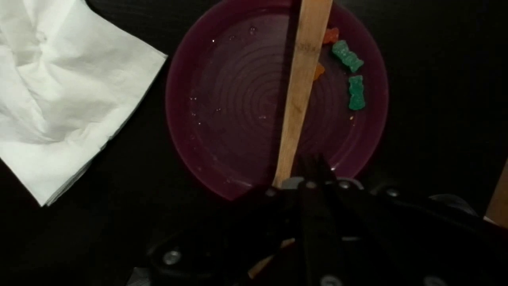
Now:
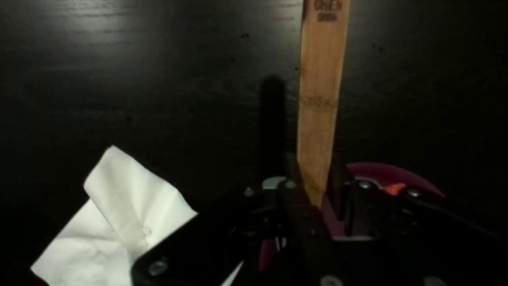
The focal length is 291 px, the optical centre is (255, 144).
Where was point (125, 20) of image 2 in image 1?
out of view
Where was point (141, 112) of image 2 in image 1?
out of view
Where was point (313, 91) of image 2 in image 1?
moved
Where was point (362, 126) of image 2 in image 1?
out of view
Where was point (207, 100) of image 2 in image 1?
out of view
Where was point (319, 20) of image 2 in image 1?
moved
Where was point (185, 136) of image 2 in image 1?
out of view
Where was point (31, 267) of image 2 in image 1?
out of view
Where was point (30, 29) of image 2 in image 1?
out of view
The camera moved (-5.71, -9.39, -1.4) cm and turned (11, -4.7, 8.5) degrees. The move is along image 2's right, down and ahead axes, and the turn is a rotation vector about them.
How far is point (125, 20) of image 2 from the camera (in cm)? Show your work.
In image 1: out of view, so can't triangulate
Depth by eye ≈ 25.9 cm
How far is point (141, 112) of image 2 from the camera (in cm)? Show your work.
In image 1: out of view, so can't triangulate
Depth by eye ≈ 26.7 cm
